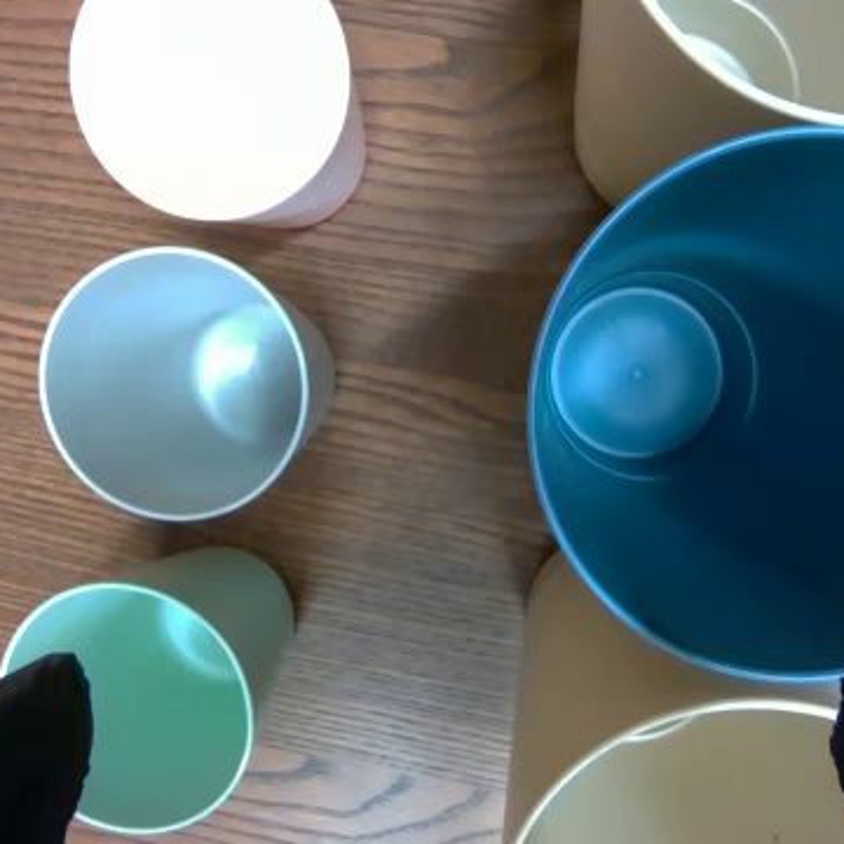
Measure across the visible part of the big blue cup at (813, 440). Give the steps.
Real size: about 8.8 cm
Opposite edges: (813, 130), (813, 678)
Apparent size = 678 - 130 = 548 px
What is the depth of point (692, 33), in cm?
27.5
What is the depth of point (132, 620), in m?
0.28
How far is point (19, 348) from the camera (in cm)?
29.9
